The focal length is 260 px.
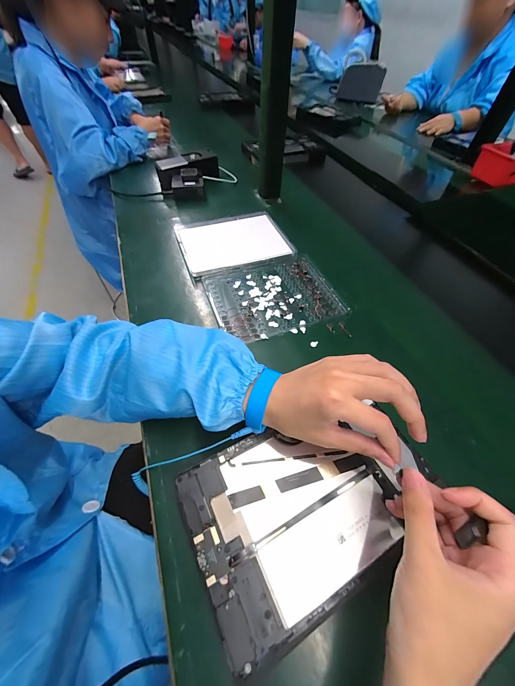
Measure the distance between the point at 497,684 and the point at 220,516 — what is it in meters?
0.26

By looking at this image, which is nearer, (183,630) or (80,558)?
(183,630)

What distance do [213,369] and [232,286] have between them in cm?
22.6

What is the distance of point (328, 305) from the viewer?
0.44 meters

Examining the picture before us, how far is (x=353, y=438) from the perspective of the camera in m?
0.23

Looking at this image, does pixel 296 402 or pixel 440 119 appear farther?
pixel 440 119

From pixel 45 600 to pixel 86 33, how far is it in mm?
1157

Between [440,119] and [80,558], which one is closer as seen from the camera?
[80,558]

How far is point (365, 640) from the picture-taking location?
215 millimetres

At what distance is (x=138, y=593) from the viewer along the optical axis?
326 millimetres

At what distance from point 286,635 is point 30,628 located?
195 millimetres

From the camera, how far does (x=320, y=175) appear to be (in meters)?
0.86

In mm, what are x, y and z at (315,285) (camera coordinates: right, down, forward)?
(106, -105, 471)

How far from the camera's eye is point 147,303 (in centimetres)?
43.1

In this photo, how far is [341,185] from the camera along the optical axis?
0.85 m

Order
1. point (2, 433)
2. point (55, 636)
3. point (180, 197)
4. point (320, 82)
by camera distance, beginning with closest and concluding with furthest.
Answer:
1. point (55, 636)
2. point (2, 433)
3. point (180, 197)
4. point (320, 82)

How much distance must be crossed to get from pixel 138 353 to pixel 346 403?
0.21 meters

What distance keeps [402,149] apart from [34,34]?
132.6 centimetres

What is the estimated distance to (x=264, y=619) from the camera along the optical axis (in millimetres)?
199

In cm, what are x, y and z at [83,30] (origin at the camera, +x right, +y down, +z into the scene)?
(-45.1, -81.2, 67.4)

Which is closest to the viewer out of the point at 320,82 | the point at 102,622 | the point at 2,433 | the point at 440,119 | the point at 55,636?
the point at 55,636

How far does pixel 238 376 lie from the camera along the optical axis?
10.58 inches

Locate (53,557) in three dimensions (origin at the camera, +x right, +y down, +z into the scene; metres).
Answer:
(-0.198, 0.209, 0.252)
